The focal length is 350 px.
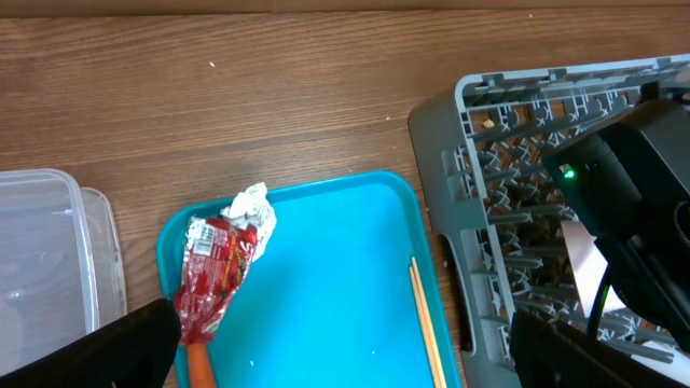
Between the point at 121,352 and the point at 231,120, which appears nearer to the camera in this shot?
the point at 121,352

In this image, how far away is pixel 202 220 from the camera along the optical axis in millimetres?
360

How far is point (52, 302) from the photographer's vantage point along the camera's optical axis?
339mm

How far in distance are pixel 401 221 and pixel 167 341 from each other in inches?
14.96

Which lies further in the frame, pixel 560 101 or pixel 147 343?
pixel 560 101

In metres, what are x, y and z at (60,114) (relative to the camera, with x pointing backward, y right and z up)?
(-0.366, -0.302, 0.085)

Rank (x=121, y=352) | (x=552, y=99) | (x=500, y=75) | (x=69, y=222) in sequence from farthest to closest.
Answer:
(x=552, y=99)
(x=500, y=75)
(x=69, y=222)
(x=121, y=352)

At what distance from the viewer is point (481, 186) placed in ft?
1.242

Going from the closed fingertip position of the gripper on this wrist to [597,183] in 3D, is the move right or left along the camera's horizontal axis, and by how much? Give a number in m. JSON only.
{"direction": "right", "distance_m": 0.147}

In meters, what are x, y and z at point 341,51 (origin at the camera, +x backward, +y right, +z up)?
(-0.467, -0.007, 0.192)

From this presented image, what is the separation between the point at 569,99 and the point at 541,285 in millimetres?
304

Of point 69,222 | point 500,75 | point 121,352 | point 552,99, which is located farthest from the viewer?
point 552,99

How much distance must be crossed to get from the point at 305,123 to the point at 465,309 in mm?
317

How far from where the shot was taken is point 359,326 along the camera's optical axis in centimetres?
41.8

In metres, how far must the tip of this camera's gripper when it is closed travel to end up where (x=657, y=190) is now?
0.194

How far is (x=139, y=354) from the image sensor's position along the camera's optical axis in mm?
78

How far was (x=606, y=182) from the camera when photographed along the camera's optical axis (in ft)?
0.653

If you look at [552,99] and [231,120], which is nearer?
[231,120]

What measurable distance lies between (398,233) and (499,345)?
169 mm

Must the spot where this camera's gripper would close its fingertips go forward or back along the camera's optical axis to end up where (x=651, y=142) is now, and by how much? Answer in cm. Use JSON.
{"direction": "forward", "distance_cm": 8.4}

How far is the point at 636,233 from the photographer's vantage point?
0.656 ft

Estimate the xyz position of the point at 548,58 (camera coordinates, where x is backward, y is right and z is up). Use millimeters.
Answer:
(-567, 329, 222)

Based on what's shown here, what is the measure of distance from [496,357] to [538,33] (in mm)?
502

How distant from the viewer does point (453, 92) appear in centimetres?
39.1

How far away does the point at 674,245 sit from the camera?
188 mm

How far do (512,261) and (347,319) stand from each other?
206 mm

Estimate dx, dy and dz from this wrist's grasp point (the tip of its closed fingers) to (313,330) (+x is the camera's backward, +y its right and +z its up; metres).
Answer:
(-0.308, -0.038, -0.122)
